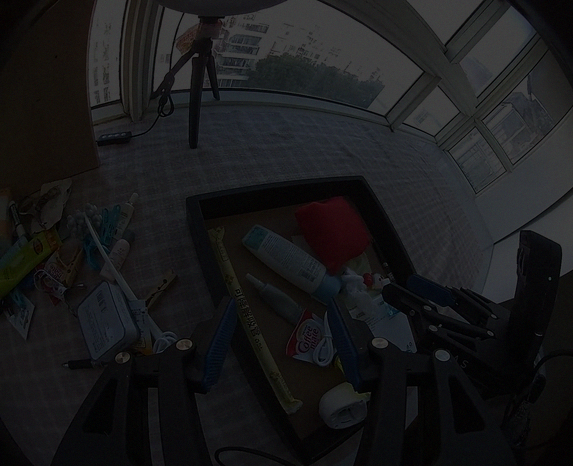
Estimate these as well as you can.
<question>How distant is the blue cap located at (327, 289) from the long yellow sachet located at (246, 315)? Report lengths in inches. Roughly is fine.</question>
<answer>4 inches.</answer>
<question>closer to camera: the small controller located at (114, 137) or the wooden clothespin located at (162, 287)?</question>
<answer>The wooden clothespin.</answer>
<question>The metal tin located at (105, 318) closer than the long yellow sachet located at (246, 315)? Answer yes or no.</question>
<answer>Yes.</answer>
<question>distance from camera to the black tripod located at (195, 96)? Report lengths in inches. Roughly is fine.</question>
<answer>10 inches.</answer>
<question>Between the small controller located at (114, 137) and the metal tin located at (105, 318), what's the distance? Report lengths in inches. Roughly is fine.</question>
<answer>12 inches.</answer>
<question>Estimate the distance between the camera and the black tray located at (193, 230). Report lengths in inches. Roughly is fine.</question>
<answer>9 inches.</answer>
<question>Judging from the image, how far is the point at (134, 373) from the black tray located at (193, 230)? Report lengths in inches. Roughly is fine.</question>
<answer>8 inches.</answer>
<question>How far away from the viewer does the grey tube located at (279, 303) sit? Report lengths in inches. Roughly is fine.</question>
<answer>10 inches.</answer>
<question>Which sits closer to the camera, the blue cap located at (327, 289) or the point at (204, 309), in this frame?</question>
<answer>The point at (204, 309).</answer>
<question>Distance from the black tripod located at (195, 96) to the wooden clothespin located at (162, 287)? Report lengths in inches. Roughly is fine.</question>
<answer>11 inches.</answer>
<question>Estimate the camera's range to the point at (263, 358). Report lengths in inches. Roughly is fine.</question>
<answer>9 inches.</answer>
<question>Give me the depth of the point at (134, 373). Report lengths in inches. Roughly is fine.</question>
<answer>2 inches.</answer>
